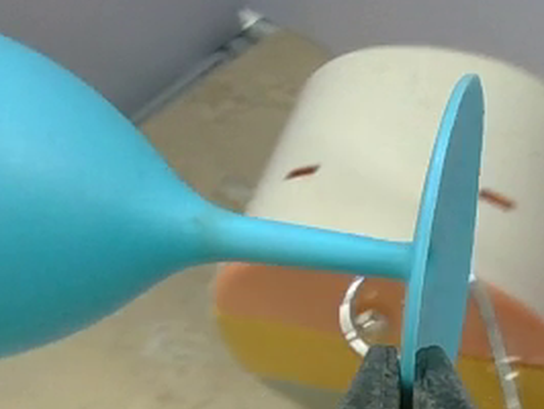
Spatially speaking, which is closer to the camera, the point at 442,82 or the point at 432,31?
the point at 442,82

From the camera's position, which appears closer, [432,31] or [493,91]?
[493,91]

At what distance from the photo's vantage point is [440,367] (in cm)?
12.8

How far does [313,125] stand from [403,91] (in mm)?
60

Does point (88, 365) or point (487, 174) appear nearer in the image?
point (487, 174)

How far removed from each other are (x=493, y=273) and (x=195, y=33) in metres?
0.627

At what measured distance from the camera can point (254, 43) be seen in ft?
3.142

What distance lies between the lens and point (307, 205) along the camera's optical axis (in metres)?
0.457

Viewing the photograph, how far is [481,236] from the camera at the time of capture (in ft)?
1.387

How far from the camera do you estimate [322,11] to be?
2.846 ft

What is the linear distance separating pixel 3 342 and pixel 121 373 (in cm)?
55.1

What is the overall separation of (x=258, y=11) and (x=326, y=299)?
59.0 centimetres

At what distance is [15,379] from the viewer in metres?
0.728

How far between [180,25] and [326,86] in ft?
1.460

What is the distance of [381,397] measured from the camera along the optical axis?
114 mm

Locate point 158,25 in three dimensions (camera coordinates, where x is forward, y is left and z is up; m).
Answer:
(0.921, 0.118, 0.192)

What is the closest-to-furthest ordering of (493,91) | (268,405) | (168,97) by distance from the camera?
(493,91), (268,405), (168,97)

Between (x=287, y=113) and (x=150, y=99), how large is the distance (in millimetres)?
179

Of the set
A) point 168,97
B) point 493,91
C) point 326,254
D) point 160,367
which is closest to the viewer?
point 326,254

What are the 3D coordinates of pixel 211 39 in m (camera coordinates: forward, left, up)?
(0.981, 0.066, 0.190)

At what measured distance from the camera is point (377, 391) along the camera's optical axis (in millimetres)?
117

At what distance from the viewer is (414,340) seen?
0.136 meters

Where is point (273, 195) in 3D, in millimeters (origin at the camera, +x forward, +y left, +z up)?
(486, -2, 5)
